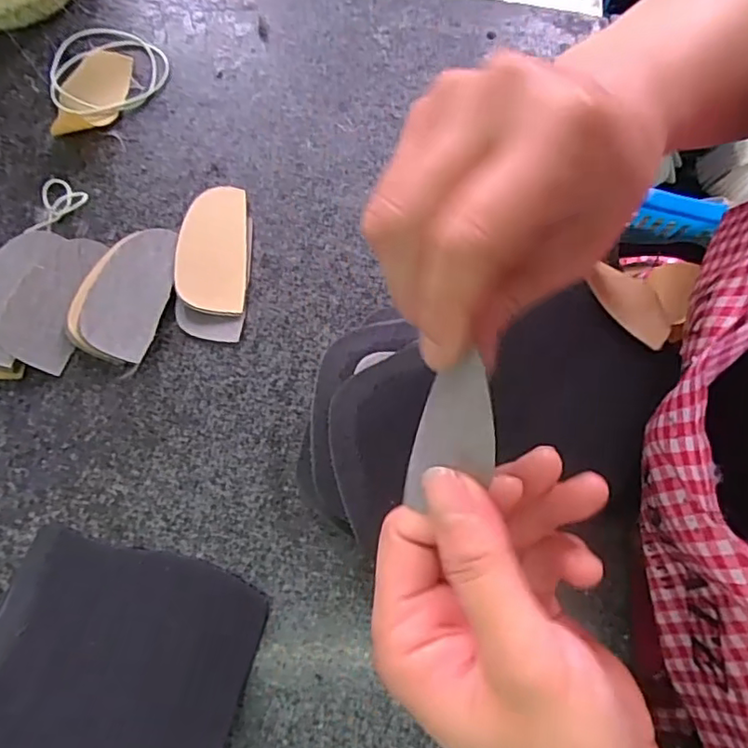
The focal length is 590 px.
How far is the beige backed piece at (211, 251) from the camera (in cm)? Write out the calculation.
Opposite edges: (218, 186), (210, 314)
Physical size ~ 6.7 cm
Size in pixels = sqrt((218 - 210)**2 + (314 - 186)**2) = 128 px
Distance = focal length * physical size / size in pixels = 590 * 6.7 / 128 = 30.9 cm
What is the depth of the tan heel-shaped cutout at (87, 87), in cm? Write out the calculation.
Opposite edges: (93, 50), (93, 128)
Physical size ~ 4.3 cm
Size in pixels = 128 - 50 = 78 px
Distance = focal length * physical size / size in pixels = 590 * 4.3 / 78 = 32.5 cm
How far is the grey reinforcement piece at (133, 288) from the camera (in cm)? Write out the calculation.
Opposite edges: (157, 228), (106, 356)
Physical size ~ 6.9 cm
Size in pixels = sqrt((157 - 106)**2 + (356 - 228)**2) = 138 px
Distance = focal length * physical size / size in pixels = 590 * 6.9 / 138 = 29.5 cm
